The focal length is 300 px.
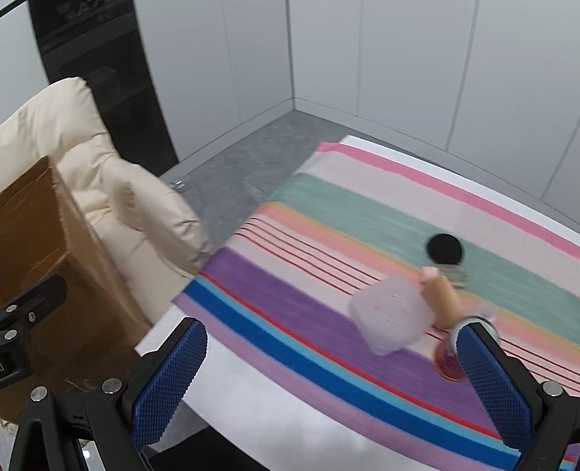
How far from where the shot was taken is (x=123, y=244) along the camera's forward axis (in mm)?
520

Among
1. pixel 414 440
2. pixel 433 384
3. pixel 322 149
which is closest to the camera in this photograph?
pixel 414 440

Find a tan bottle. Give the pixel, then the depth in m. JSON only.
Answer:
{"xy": [441, 297], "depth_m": 0.284}

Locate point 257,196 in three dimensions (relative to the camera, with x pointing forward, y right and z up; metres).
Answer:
(1.187, -0.130, 0.154)

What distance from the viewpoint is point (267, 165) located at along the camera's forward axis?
1315mm

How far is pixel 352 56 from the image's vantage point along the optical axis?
45.51 inches

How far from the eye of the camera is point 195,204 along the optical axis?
120.5 cm

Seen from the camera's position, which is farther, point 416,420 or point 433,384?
point 433,384

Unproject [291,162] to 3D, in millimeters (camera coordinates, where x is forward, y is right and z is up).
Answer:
(1306, 2, 321)

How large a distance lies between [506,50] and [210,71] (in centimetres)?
116.2

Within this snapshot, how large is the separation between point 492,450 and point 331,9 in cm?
149.9

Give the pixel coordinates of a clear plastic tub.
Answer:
(390, 314)

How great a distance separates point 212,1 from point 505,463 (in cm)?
150.9

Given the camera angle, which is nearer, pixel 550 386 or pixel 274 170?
pixel 550 386

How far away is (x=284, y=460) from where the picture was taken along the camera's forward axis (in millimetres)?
244

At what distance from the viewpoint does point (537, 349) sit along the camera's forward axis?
0.26 meters

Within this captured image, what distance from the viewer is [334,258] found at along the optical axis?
0.40 metres

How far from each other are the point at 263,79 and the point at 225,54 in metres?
0.28

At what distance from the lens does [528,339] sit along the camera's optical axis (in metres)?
0.28
